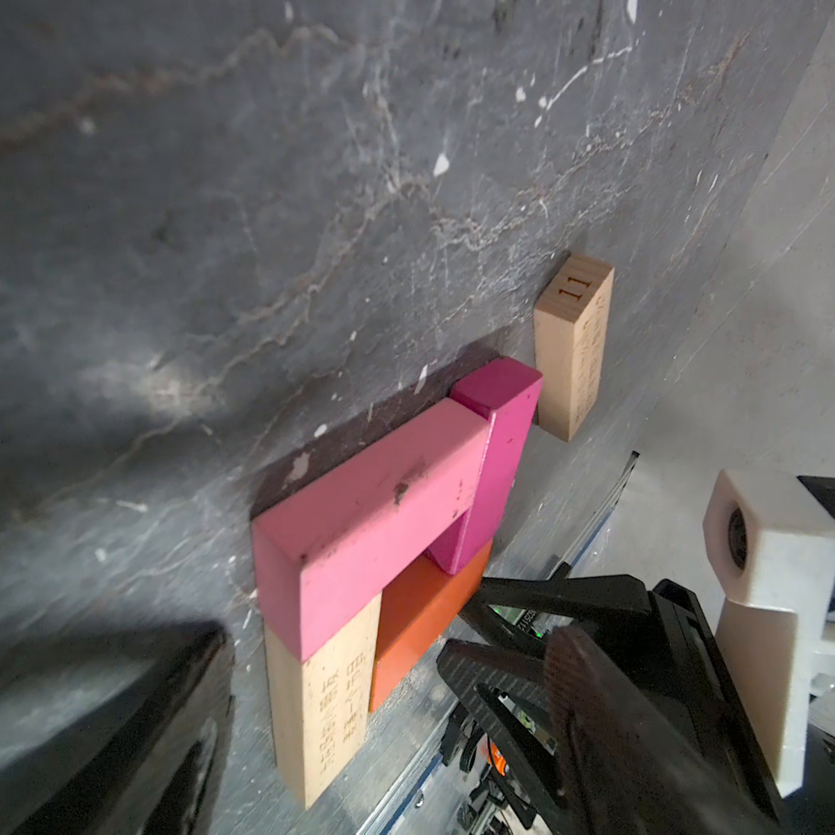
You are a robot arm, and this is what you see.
Question: how much up/down does the arm need to go, in the gripper's own frame, to face the tan block at pixel column 571, row 311 straight on
a: up: 5 cm
b: down: 5 cm
Answer: a

Question: What's the horizontal offset of the tan block at pixel column 571, row 311 from the tool tip in this view?
a: left: 5 cm
b: right: 5 cm
Answer: b

Question: Suppose you drive the end effector forward by 5.4 cm. Would you still come up short of the orange block at pixel column 427, row 595?
a: No
b: Yes
Answer: a

Question: to reach the light pink block at pixel column 348, row 531 the gripper should move how much each direction in its frame
a: left: 1 cm, up: 3 cm and forward: 0 cm
b: left: 1 cm, down: 3 cm and forward: 0 cm
Answer: a

Question: How far does the camera sit from the tan block at pixel column 571, row 311?
a: 14 cm
b: 3 cm
c: 5 cm
d: 8 cm
Answer: a

